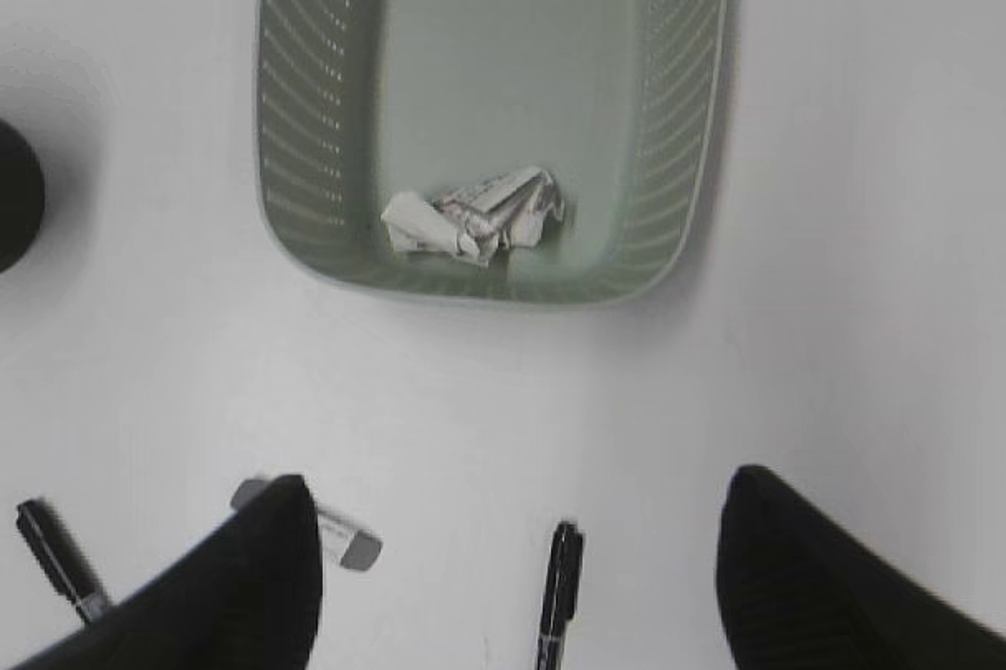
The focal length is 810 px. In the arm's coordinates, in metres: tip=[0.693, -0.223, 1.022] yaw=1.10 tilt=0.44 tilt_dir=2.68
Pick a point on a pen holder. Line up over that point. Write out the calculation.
Pen holder: pixel (20, 166)
Spot straight below the gripper: (518, 431)
Offset right in the image ≈ -0.201 m
Offset up in the image ≈ 0.110 m
Image right, in the arm's axes = (cos(yaw), sin(yaw)) = (cos(1.10), sin(1.10)) = (0.454, 0.891)
Image up, in the arm's axes = (-sin(yaw), cos(yaw)) = (-0.891, 0.454)
Move = offset right × image right + offset up × image up = -0.201 × (0.454, 0.891) + 0.110 × (-0.891, 0.454) = (-0.189, -0.129) m
Target = tip + move = (0.693, -0.223) + (-0.189, -0.129) = (0.504, -0.352) m
Length of the move = √((-0.189)² + (-0.129)²) = 0.229 m
Lined up to begin with (within 0.02 m)? 0.229 ≥ 0.02, so no
